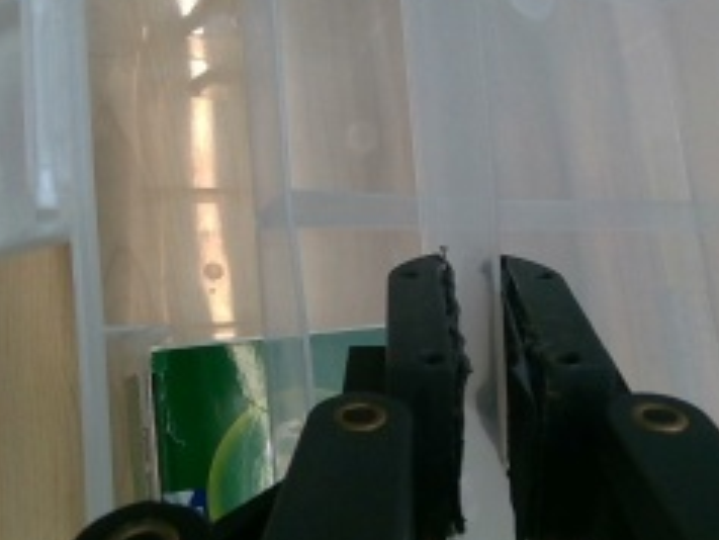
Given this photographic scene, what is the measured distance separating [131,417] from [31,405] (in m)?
0.079

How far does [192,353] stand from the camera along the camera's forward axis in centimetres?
17.9

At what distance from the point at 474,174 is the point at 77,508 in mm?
188

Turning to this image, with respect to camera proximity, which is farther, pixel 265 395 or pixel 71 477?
pixel 71 477

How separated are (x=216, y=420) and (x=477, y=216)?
0.094m

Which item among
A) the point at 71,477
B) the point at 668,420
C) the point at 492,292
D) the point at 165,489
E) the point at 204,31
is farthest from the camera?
the point at 204,31

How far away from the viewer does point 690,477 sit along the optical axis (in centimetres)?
5.8

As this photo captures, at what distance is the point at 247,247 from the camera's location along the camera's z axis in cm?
27.4

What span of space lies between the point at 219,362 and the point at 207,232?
0.329ft

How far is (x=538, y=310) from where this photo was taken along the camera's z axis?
0.087 meters

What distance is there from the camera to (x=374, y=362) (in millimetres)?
92

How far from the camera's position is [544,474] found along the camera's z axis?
75 mm

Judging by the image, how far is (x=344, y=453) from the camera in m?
0.066

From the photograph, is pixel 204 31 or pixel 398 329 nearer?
pixel 398 329

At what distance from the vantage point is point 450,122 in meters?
0.137

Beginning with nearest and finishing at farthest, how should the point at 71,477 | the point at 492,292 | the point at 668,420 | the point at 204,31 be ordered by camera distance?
the point at 668,420 → the point at 492,292 → the point at 71,477 → the point at 204,31

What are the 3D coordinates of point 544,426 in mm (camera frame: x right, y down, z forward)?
(21, 18, 75)

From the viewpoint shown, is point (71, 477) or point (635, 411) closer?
point (635, 411)

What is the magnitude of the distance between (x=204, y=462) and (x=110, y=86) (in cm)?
16.5

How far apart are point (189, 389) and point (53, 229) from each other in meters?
0.052

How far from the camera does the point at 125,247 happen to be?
25.5cm

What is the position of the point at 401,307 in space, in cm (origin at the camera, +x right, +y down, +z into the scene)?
(0.6, 0.5, 9.1)

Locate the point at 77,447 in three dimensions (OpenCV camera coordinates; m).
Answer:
(-0.098, 0.062, 0.237)
